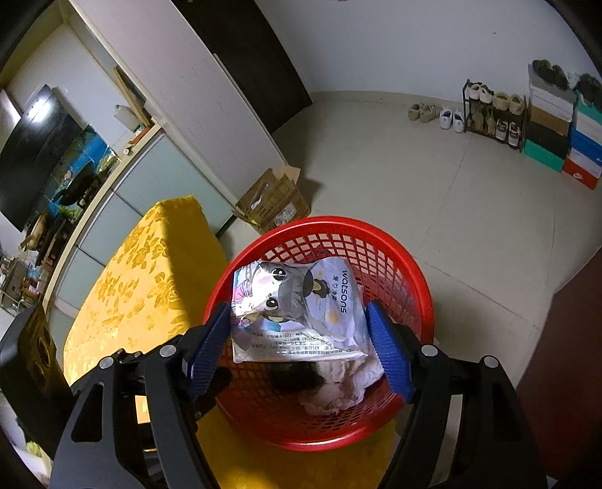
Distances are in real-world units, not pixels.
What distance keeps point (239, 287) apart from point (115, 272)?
481 mm

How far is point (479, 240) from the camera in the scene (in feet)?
2.373

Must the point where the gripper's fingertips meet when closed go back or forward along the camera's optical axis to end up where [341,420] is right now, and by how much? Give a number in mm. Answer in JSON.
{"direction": "forward", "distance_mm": 22}

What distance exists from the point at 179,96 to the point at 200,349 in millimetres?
958

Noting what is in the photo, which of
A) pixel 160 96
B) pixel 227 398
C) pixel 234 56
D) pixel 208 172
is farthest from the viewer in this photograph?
pixel 234 56

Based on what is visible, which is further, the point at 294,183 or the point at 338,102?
the point at 338,102

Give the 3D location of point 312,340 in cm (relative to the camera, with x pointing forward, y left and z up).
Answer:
(9.9, -0.6, -4.2)

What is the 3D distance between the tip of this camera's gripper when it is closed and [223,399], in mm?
118

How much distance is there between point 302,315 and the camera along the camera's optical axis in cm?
9.9

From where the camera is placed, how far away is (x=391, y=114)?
4.528ft

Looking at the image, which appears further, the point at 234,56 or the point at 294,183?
the point at 234,56

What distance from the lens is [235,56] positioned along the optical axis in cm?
136.9

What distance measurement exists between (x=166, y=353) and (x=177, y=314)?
0.192m

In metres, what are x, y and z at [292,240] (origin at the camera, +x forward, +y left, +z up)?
(0.241, 0.007, 0.008)

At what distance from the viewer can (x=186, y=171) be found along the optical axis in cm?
107.7

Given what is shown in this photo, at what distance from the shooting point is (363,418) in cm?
13.0

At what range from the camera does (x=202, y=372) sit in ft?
0.237

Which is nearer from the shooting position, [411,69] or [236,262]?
[236,262]

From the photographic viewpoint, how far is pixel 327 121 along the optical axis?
5.471 ft

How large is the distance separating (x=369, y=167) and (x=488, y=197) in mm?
663

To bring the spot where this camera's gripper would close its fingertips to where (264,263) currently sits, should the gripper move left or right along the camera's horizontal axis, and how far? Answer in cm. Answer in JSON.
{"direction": "left", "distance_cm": 1.8}

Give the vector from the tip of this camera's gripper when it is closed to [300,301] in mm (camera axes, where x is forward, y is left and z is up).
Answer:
(-28, 1, 13)

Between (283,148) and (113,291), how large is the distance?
64.06 inches

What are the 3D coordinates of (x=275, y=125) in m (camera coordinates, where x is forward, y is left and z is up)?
(1.947, 0.221, 1.146)

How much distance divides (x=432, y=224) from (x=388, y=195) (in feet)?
0.900

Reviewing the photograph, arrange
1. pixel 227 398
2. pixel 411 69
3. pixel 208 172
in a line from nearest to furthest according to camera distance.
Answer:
1. pixel 227 398
2. pixel 208 172
3. pixel 411 69

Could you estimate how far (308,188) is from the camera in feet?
4.312
